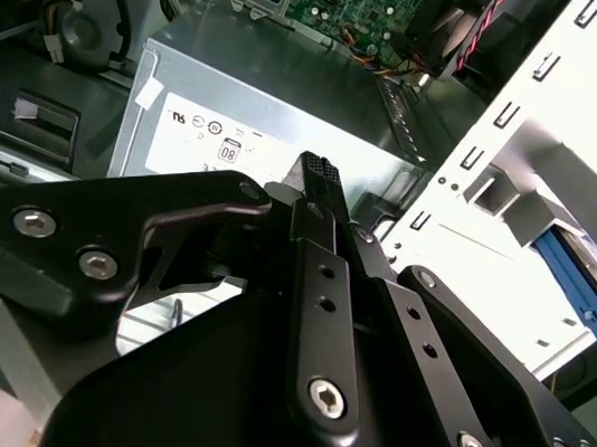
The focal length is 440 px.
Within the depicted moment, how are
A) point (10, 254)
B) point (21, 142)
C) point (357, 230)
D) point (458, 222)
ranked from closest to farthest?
point (10, 254) < point (357, 230) < point (21, 142) < point (458, 222)

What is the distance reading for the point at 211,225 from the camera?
0.339 ft

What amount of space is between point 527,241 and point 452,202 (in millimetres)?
211

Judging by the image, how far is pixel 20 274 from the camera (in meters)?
0.07

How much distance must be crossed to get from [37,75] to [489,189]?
36.1cm

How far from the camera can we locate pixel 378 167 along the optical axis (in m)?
0.21

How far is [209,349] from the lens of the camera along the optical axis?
2.87 inches

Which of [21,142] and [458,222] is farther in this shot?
[458,222]

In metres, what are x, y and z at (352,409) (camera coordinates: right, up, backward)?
(0.008, -0.027, -0.065)

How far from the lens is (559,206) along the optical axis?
15.21 inches

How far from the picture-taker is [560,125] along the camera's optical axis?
0.36 m

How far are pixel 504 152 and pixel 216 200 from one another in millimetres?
334

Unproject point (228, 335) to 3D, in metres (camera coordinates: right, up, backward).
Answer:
(-0.012, -0.020, -0.077)

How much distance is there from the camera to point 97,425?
55 mm

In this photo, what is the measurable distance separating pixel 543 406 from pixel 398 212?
135mm

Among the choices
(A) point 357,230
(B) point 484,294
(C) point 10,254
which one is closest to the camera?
(C) point 10,254

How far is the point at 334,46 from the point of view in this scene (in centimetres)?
31.4

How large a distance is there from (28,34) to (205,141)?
8.29 inches

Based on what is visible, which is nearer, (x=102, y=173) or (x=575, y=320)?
(x=102, y=173)

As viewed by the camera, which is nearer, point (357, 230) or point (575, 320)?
point (357, 230)

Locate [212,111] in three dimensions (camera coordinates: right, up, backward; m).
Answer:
(-0.039, 0.051, -0.199)

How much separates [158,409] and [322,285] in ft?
0.13

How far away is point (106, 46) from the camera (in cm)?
32.6
